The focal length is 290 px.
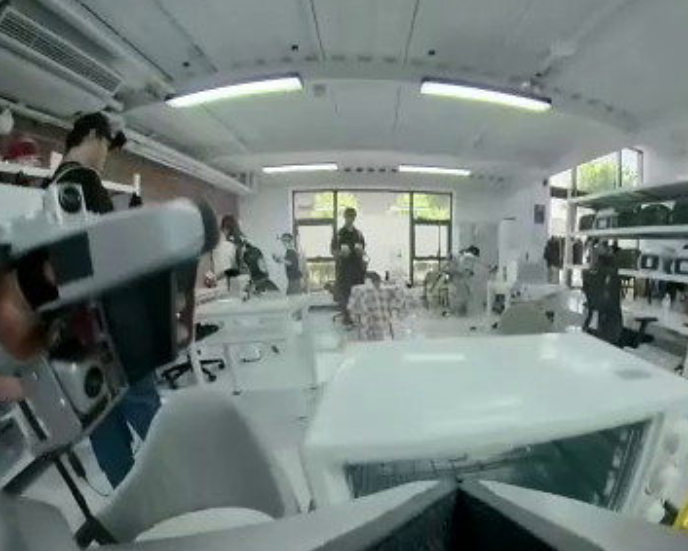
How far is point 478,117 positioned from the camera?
140.01 inches

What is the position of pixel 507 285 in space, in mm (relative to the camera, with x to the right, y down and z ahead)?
(1878, 57, 3102)

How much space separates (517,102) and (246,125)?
3.64 metres

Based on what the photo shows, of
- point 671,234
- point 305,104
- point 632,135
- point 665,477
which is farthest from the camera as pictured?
point 305,104

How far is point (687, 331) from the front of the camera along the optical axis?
1.24 m

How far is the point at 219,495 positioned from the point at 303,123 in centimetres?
463.3

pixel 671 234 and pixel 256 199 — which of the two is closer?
pixel 671 234

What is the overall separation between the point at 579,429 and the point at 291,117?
474.4 centimetres

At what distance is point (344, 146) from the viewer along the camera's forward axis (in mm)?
5154

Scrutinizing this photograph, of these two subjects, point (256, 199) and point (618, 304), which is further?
point (256, 199)

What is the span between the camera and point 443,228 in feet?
18.12

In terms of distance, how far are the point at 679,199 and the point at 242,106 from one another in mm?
5021

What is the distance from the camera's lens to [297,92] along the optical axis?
350.5cm

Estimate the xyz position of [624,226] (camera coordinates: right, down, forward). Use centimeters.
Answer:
(274.2, -67.4, 214.0)

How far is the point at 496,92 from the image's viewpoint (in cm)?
227.3

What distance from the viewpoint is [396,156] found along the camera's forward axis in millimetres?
5128

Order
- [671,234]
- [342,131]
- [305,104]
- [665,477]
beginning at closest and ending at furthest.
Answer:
[665,477] < [671,234] < [305,104] < [342,131]

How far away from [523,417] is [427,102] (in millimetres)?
4038

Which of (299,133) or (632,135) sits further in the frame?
(299,133)

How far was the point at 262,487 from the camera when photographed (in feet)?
1.82

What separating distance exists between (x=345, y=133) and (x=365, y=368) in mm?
4903

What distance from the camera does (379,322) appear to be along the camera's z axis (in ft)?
12.15

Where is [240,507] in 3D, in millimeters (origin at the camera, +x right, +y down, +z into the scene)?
(-279, 498, 579)
